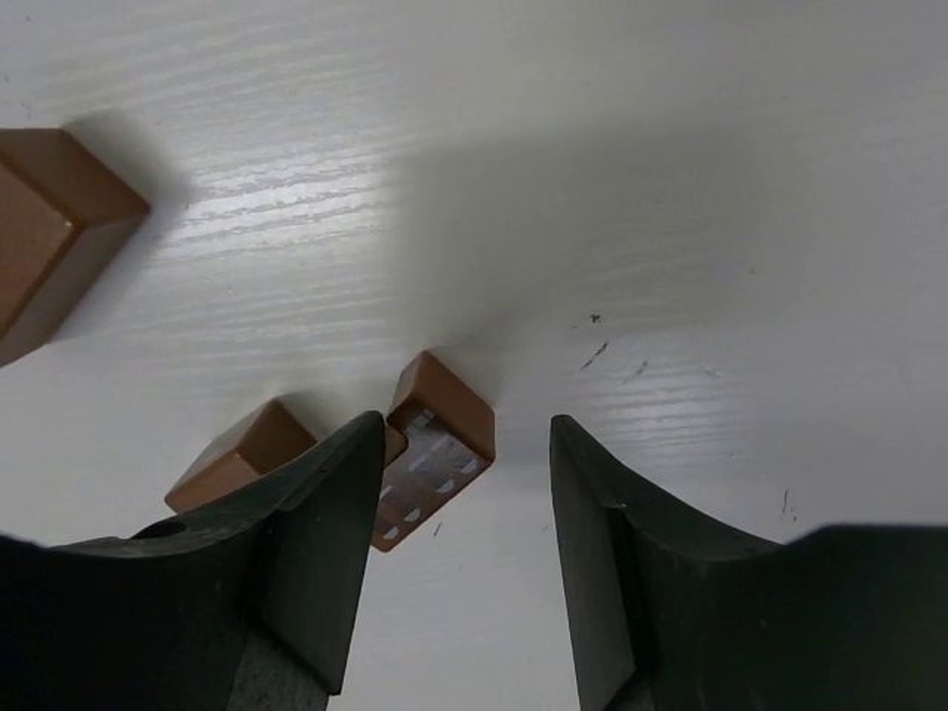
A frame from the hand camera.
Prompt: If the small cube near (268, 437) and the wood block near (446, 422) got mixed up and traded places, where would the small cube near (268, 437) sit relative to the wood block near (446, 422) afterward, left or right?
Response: right

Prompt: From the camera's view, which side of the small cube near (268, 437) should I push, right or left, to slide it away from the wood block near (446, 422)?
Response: right

